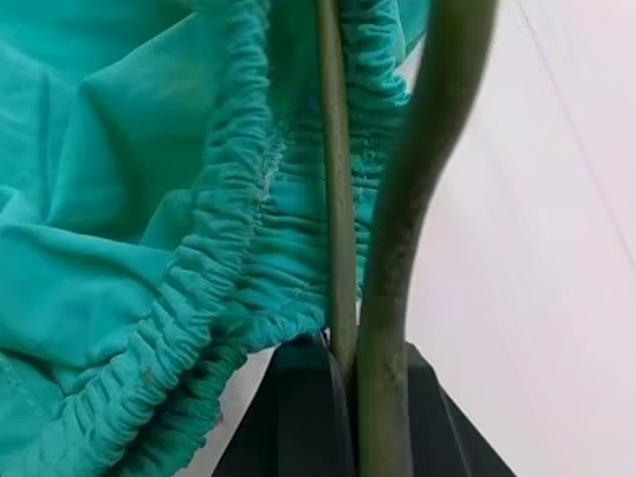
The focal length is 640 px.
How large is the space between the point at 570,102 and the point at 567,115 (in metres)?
0.011

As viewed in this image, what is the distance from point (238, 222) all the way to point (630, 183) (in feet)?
0.955

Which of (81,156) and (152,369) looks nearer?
(152,369)

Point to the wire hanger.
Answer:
(329, 139)

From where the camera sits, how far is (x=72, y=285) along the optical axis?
0.323ft

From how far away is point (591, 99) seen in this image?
33.2cm

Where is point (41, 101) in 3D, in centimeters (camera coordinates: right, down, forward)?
(-5.4, -2.7, 12.3)

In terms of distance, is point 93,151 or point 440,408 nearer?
point 440,408

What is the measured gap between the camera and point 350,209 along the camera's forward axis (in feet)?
0.282

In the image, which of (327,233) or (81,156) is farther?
(81,156)

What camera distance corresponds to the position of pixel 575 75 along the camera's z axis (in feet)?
1.087

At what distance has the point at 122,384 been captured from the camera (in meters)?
0.073

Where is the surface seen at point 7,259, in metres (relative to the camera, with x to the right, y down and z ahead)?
(-0.051, 0.003, 0.100)

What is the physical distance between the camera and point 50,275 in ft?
0.326

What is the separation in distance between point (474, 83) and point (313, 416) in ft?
0.123

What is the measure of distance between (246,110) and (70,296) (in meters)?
0.041

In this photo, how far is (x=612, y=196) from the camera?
1.013 feet

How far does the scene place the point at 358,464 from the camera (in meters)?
0.065
